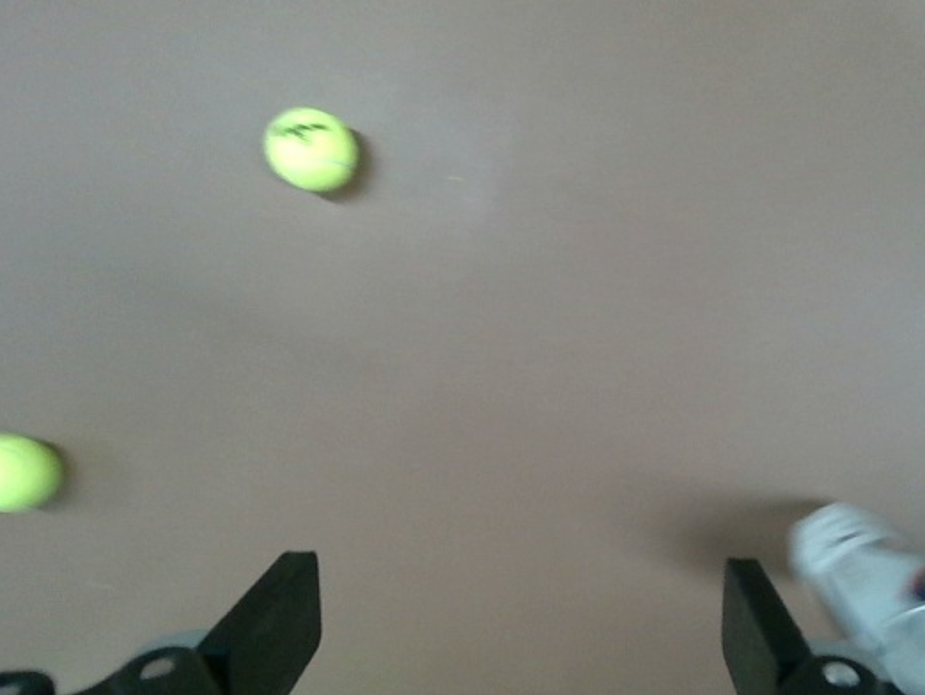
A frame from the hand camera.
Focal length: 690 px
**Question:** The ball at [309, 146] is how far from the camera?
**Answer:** 22.4 inches

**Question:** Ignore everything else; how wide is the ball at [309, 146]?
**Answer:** 3.0 inches

